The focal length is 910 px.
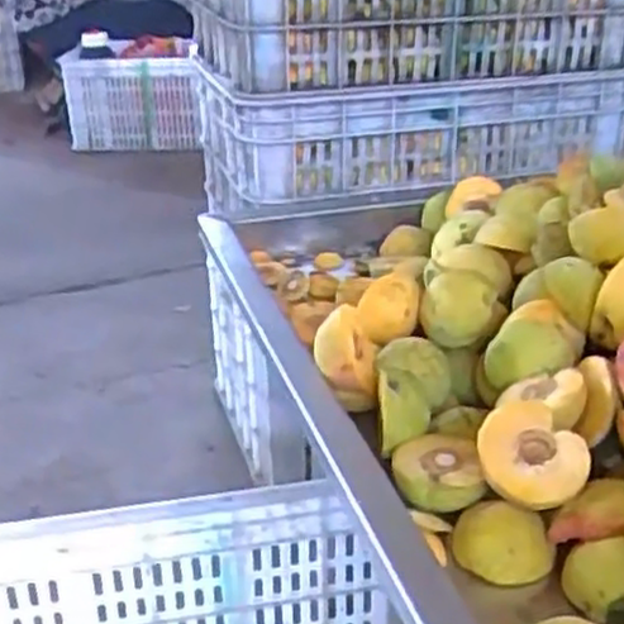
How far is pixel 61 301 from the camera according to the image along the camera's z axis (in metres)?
1.880

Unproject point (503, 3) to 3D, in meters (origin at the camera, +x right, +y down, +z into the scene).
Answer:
(0.226, -0.365, 1.059)

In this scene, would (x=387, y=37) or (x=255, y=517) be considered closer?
(x=255, y=517)

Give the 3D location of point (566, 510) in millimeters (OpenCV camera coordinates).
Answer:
(143, 112, 512)

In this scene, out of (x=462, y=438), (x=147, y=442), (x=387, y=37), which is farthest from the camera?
(x=147, y=442)

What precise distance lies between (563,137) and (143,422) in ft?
2.478

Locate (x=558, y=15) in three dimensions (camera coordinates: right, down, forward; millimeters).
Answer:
(299, -358, 1082)

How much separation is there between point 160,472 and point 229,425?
0.135 m

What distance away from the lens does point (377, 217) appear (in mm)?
922

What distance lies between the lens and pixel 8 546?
75.5 cm

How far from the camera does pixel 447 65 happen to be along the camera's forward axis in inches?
41.97

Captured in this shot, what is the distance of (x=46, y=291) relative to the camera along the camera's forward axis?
6.294ft

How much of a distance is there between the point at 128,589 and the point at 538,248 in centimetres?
46.0

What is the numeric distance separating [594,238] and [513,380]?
0.131m

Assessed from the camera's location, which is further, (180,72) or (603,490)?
(180,72)

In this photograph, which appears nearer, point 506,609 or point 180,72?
point 506,609

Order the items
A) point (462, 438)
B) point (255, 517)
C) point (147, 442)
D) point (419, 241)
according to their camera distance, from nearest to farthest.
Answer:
1. point (462, 438)
2. point (255, 517)
3. point (419, 241)
4. point (147, 442)

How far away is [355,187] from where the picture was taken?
109.7 centimetres

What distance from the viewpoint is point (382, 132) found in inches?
41.95

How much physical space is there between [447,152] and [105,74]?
5.867 ft

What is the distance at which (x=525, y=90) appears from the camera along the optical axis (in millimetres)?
1106

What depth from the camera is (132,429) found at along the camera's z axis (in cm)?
141.8

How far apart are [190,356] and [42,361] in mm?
254
